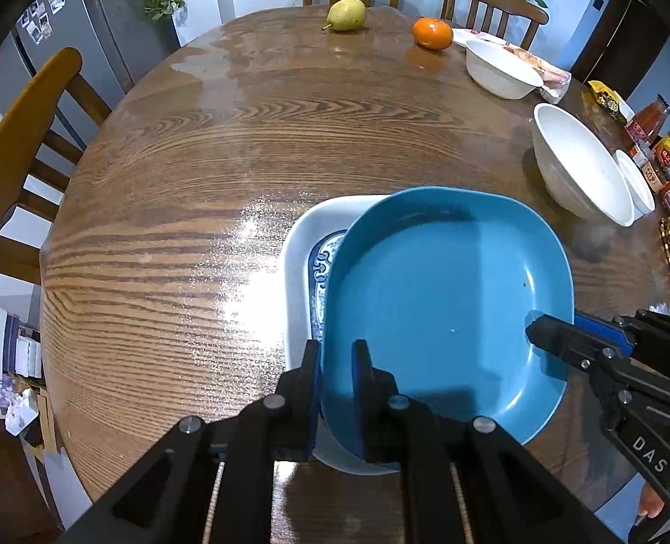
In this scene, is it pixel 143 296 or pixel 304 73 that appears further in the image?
pixel 304 73

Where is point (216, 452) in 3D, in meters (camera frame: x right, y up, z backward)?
(-0.036, -0.053, -0.063)

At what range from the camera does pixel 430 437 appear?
0.198 feet

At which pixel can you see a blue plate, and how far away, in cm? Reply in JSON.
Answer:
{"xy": [447, 300], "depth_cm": 13.0}

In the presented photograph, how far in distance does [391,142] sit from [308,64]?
6.43 inches

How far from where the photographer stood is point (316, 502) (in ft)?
0.387

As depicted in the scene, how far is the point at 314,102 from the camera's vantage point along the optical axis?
22.7 cm

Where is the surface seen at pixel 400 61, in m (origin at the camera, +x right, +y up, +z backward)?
(0.082, 0.272, -0.271)

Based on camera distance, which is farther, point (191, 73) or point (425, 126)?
point (191, 73)

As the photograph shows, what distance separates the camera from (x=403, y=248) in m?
0.133

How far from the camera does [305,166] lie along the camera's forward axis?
7.73 inches

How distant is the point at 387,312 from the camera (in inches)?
5.05

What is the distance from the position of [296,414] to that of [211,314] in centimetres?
10.4

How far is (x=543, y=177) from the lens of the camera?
0.183 meters

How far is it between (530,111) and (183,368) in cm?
47.4

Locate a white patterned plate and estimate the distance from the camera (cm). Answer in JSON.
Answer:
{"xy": [299, 255], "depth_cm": 13.0}

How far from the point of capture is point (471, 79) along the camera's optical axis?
270mm

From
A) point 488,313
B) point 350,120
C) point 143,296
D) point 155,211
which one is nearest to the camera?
point 488,313

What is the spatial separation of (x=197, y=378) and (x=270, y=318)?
0.060m
